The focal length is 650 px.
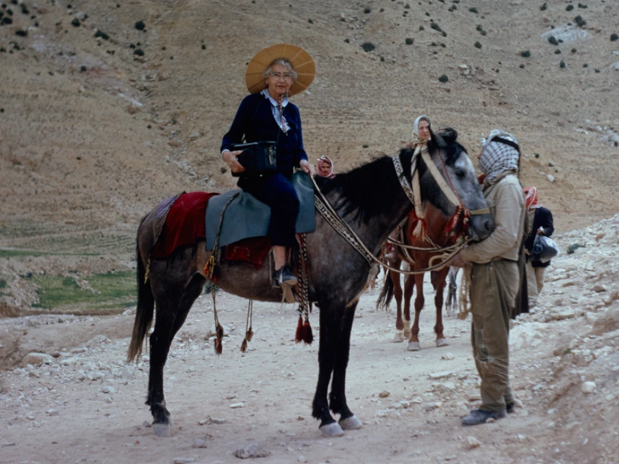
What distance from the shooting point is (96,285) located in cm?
1897

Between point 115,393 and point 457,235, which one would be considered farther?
point 115,393

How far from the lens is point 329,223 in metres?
5.71

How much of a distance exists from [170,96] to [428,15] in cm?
2457

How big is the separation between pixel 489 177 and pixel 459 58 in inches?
1974

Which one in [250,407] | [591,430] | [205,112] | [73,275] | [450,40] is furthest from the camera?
[450,40]

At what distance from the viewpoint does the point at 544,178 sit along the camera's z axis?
3686 cm

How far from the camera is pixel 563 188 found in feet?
120

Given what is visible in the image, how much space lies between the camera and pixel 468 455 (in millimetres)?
4769

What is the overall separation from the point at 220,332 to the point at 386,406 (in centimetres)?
177

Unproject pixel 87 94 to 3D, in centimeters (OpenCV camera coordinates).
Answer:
(-1538, -958, 4503)

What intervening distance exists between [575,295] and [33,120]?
39118 mm

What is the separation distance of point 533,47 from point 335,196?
183ft

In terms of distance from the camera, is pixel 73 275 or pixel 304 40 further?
pixel 304 40

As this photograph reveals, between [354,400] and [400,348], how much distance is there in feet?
8.45

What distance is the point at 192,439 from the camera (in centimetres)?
587

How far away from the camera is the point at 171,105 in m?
47.0

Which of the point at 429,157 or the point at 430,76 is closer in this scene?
the point at 429,157

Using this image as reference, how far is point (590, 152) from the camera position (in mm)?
42828

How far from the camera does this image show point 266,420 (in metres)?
6.33

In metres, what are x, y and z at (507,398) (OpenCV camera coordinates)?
(1.65, 1.39, 5.48)

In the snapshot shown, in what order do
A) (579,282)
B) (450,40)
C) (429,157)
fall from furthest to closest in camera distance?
(450,40), (579,282), (429,157)

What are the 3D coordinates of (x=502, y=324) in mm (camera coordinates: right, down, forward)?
(1539, 742, 5262)
